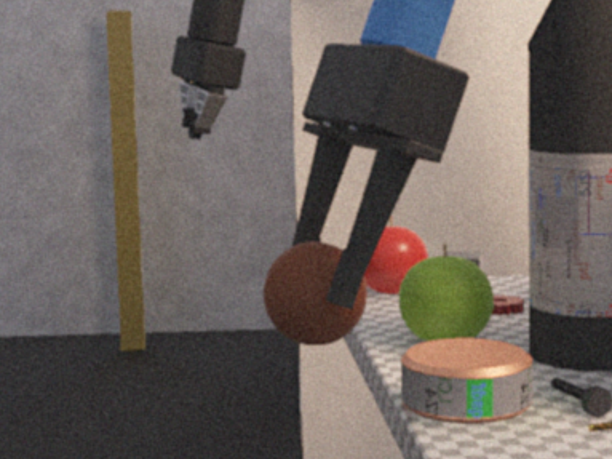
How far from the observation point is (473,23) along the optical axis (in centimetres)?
143.9

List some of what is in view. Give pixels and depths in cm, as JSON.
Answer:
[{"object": "can", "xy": [467, 381], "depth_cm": 79.9}, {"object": "ball", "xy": [307, 295], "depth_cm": 67.2}, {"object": "bottle", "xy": [590, 170], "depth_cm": 89.2}, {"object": "bolt", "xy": [590, 399], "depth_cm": 80.9}]

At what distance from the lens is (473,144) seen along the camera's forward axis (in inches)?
57.54

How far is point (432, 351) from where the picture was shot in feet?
2.779

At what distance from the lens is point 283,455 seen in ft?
8.459

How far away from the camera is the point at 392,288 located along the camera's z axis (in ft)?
3.817
